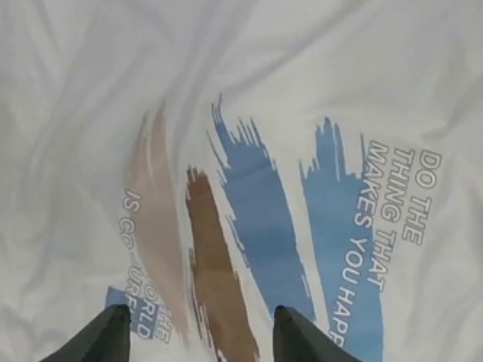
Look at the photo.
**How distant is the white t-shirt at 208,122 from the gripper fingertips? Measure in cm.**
29.3 cm from the fingertips.

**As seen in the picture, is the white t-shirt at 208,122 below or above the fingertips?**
In the picture, the white t-shirt at 208,122 is above the fingertips.

